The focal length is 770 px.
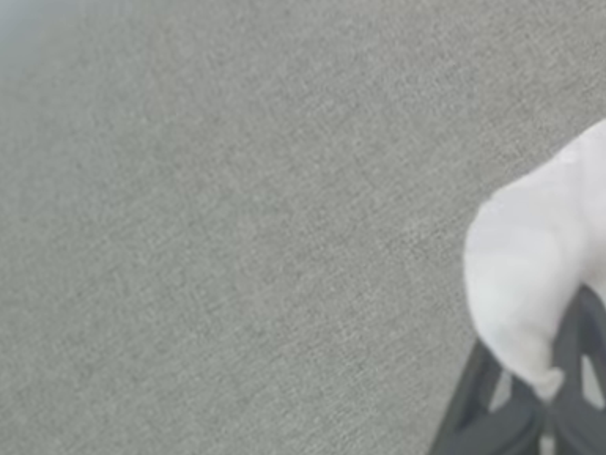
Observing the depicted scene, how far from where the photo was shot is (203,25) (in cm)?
40.8

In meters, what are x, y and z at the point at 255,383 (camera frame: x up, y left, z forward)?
(-0.060, 0.017, 0.321)

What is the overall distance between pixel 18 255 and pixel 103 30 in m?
0.12

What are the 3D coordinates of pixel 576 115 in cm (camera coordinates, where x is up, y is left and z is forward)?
(4.6, -10.5, 29.4)

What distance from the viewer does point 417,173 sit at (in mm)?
319

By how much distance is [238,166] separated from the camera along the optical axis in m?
0.36

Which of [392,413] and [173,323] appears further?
[173,323]

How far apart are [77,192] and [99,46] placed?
0.08 metres

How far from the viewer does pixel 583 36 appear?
0.30 metres

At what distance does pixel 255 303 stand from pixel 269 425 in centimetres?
5.0

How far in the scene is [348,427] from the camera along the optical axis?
297 mm

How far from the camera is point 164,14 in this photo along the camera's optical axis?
426 millimetres

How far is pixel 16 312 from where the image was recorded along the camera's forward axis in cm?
39.1

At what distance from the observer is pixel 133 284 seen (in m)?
0.36

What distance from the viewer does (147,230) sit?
372 mm

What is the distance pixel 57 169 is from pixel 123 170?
1.49 inches

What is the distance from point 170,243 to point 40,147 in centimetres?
10.0

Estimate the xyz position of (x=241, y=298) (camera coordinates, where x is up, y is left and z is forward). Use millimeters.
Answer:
(-29, 23, 337)

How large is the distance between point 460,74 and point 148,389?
179 millimetres
